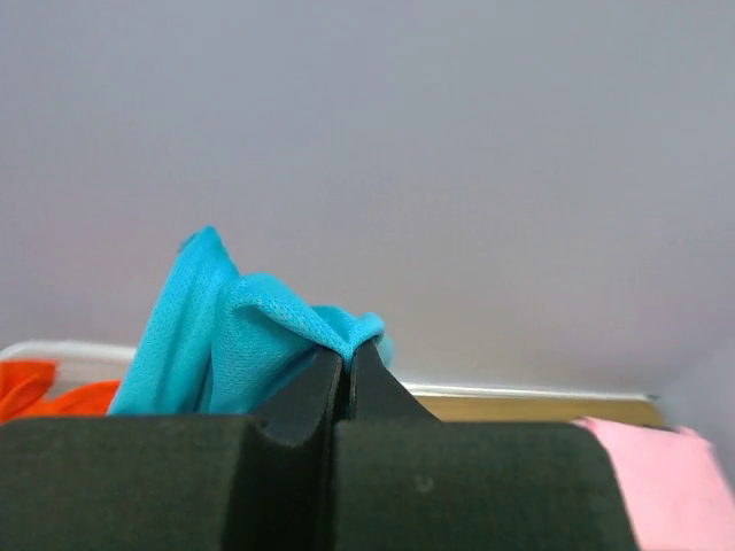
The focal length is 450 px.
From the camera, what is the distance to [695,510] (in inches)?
27.16

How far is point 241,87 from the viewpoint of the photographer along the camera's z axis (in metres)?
0.41

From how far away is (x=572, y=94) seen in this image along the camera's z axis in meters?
0.45

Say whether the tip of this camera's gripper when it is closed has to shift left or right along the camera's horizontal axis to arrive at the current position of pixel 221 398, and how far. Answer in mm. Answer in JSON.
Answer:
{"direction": "left", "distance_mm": 44}

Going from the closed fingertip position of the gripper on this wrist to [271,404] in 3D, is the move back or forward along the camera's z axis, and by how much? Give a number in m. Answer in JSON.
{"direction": "back", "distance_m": 0.064}

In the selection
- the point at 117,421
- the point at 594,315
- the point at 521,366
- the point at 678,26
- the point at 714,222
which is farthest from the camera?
the point at 521,366

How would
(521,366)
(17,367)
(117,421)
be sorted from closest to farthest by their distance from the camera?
(117,421) < (17,367) < (521,366)

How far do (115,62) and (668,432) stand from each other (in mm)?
962

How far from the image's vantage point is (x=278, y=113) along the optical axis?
0.43 metres

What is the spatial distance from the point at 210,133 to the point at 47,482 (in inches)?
18.24

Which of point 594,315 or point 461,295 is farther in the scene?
point 594,315

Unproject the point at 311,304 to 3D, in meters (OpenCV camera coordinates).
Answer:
(-0.083, 0.034, 0.635)

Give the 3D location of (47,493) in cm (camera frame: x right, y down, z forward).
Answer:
(-2.2, 1.4, 3.0)

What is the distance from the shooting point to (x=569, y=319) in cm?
72.5

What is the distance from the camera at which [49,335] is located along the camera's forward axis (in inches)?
24.85

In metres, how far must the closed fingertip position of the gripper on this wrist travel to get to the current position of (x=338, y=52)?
0.34

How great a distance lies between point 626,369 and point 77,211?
0.93 metres

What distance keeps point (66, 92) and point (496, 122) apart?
41.2 centimetres

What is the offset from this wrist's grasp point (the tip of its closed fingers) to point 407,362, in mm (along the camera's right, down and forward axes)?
(68, 119, 613)

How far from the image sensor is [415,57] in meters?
0.41

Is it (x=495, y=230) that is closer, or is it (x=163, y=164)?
(x=163, y=164)

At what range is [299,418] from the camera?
0.08 m

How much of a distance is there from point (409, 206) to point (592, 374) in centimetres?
56.7

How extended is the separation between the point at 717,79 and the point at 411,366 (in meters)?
0.56

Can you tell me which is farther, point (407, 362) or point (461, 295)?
point (407, 362)

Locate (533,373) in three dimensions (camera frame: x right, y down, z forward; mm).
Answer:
(302, 172, 832)

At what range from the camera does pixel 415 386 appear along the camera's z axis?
2.625ft
